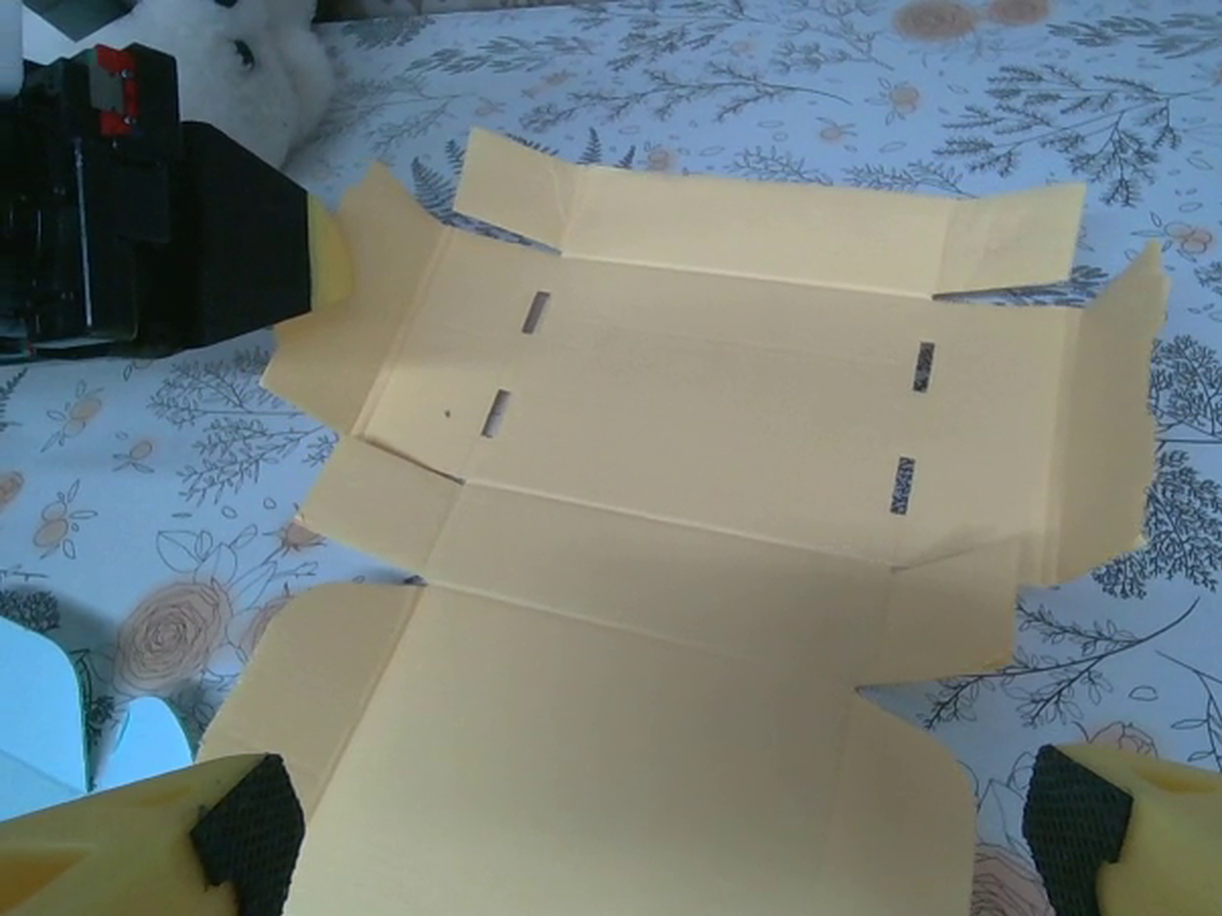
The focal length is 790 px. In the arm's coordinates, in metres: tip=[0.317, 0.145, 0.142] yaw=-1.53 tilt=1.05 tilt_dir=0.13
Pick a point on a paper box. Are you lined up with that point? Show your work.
Paper box: at (710, 481)
Going straight down, the gripper lands at: (736, 913)
Error right in the image ~ 0.000 m
Error up in the image ~ 0.129 m
Image right, in the arm's axes = (cos(yaw), sin(yaw)) = (cos(-1.53), sin(-1.53)) = (0.041, -0.999)
Image up, in the arm's axes = (-sin(yaw), cos(yaw)) = (0.999, 0.041)
Move = error right * image right + error up * image up = 0.000 * (0.041, -0.999) + 0.129 * (0.999, 0.041) = (0.129, 0.005) m
New position = tip + move = (0.317, 0.145) + (0.129, 0.005) = (0.446, 0.150) m
Distance to move = sqrt(0.129**2 + 0.005**2) = 0.129 m
Lined up (within 0.02 m)? 0.129 >= 0.02, so no
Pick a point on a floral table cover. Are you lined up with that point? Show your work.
Floral table cover: at (155, 477)
Going straight down, the gripper lands at: (736, 913)
Error right in the image ~ -0.213 m
Error up in the image ~ 0.153 m
Image right, in the arm's axes = (cos(yaw), sin(yaw)) = (cos(-1.53), sin(-1.53)) = (0.041, -0.999)
Image up, in the arm's axes = (-sin(yaw), cos(yaw)) = (0.999, 0.041)
Move = error right * image right + error up * image up = -0.213 * (0.041, -0.999) + 0.153 * (0.999, 0.041) = (0.144, 0.219) m
New position = tip + move = (0.317, 0.145) + (0.144, 0.219) = (0.461, 0.364) m
Distance to move = sqrt(0.144**2 + 0.219**2) = 0.262 m
Lined up (within 0.02 m)? 0.262 >= 0.02, so no
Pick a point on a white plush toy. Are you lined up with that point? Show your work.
White plush toy: at (254, 69)
Going straight down, the gripper lands at: (736, 913)
Error right in the image ~ -0.190 m
Error up in the image ~ 0.333 m
Image right, in the arm's axes = (cos(yaw), sin(yaw)) = (cos(-1.53), sin(-1.53)) = (0.041, -0.999)
Image up, in the arm's axes = (-sin(yaw), cos(yaw)) = (0.999, 0.041)
Move = error right * image right + error up * image up = -0.190 * (0.041, -0.999) + 0.333 * (0.999, 0.041) = (0.325, 0.203) m
New position = tip + move = (0.317, 0.145) + (0.325, 0.203) = (0.642, 0.348) m
Distance to move = sqrt(0.325**2 + 0.203**2) = 0.383 m
Lined up (within 0.02 m)? 0.383 >= 0.02, so no
